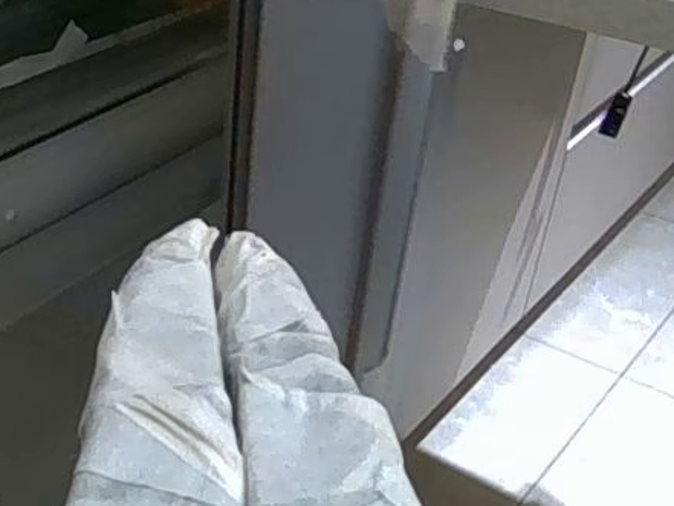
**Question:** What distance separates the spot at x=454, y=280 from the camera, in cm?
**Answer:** 147.0 cm.

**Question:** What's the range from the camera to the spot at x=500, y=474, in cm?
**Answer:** 161.0 cm.

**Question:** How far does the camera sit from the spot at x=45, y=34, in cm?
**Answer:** 58.2 cm.

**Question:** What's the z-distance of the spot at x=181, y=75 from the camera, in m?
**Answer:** 0.692 m.

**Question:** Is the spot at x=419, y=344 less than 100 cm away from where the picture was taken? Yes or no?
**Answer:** No.

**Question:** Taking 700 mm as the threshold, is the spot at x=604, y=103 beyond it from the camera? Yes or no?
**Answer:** Yes.

